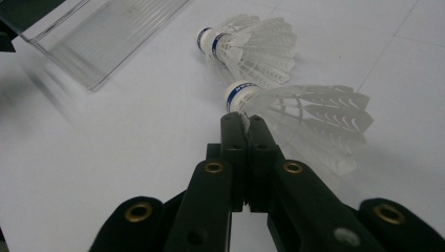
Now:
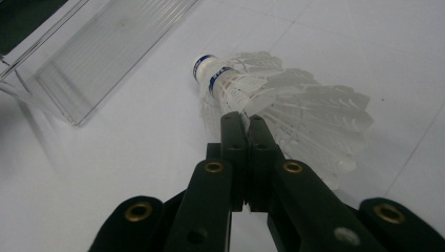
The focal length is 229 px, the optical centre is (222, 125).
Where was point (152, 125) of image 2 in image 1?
[161, 85]
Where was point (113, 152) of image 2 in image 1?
[127, 108]
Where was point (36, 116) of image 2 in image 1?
[49, 86]
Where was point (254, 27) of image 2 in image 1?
[244, 12]
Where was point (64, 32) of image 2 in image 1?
[73, 18]
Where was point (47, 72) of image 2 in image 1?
[59, 51]
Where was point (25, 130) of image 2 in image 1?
[40, 98]
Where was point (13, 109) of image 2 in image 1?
[25, 82]
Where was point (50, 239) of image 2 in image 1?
[72, 176]
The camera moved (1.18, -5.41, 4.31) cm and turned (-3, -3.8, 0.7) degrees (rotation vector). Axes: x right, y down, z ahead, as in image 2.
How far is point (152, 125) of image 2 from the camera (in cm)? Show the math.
Match in image 1: (161, 85)
Lens distortion: small
With the camera's turn undone = (161, 85) rotated by (3, 3.8, -0.7) degrees = (176, 74)
Shift in y = 74 - 125 = -51 px
Pixels from centre = 74 - 125 = -51 px
Depth = (focal length * move down - pixels from centre * move ahead) / shift = (229 * (-5.41) - (-51) * 4.31) / (-51) = (-1238.89 - (-219.81)) / (-51) = -1019.08 / (-51) = 20.0 cm
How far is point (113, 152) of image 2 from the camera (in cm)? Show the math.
Match in image 1: (127, 108)
Lens distortion: small
With the camera's turn undone = (127, 108) rotated by (3, 3.8, -0.7) degrees = (144, 98)
Shift in y = 98 - 152 = -54 px
Pixels from centre = 98 - 125 = -27 px
Depth = (focal length * move down - pixels from centre * move ahead) / shift = (229 * (-5.41) - (-27) * 4.31) / (-54) = (-1238.89 - (-116.37)) / (-54) = -1122.52 / (-54) = 20.8 cm
